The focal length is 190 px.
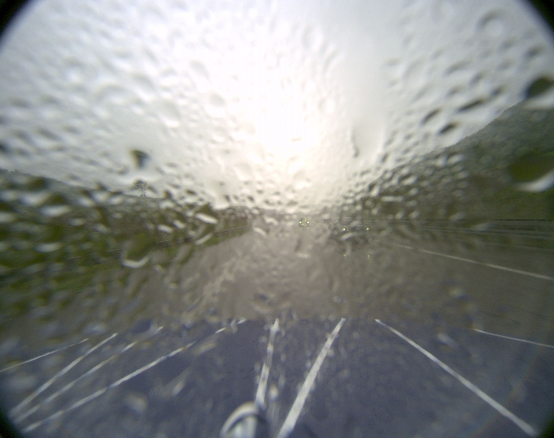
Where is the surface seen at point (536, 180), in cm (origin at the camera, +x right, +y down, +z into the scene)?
(4321, -685, 3257)

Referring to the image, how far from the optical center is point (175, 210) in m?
29.3

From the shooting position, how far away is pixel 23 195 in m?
43.8

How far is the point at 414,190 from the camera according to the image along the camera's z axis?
259 ft

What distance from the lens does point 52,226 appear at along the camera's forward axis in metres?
9.19

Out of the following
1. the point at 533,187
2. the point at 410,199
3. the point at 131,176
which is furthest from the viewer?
the point at 410,199

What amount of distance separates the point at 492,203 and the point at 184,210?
51.2 meters

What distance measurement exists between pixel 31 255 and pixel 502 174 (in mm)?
73170

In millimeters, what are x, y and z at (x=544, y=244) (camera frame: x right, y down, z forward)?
(11249, 970, 8200)

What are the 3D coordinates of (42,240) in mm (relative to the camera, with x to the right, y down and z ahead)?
(-9763, 817, 8051)

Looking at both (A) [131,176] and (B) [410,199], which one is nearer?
(A) [131,176]

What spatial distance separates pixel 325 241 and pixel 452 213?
41390 mm

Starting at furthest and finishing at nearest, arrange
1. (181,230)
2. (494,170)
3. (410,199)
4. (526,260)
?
(410,199)
(494,170)
(181,230)
(526,260)

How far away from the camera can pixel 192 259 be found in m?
8.46

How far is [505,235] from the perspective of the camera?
9437 mm

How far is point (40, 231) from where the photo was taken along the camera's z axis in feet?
27.9

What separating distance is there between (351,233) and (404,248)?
302 cm

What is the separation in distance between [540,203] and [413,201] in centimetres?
4087

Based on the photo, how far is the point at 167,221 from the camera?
18.2m

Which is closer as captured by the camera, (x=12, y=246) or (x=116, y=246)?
(x=12, y=246)

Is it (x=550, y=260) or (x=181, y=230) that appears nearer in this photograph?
(x=550, y=260)

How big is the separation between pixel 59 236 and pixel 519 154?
6625 cm

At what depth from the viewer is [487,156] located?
55.0 meters
